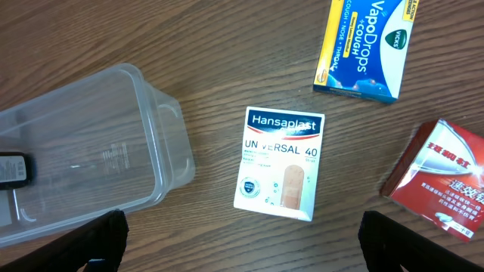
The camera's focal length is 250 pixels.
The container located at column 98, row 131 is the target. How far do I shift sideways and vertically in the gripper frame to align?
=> Left 20.0 cm, down 6.7 cm.
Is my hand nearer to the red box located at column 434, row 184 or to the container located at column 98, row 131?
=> The red box.
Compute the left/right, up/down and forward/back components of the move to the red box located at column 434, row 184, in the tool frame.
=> Right 17.4 cm, down 6.0 cm, forward 10.9 cm.
